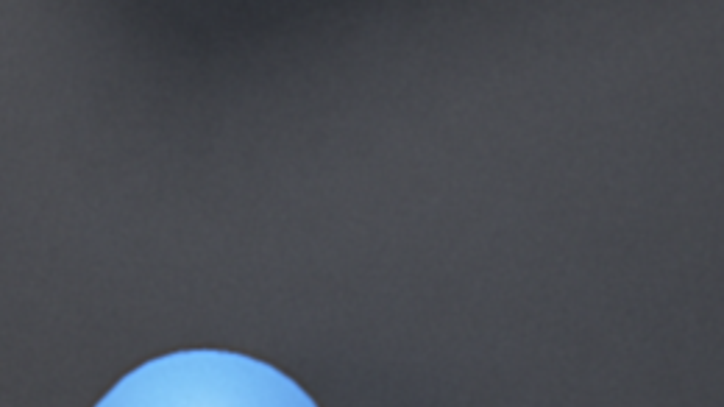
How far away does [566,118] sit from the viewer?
0.22 m

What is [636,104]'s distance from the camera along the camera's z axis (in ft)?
0.71

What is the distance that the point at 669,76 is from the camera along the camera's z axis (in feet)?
0.71

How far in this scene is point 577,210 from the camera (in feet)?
0.69
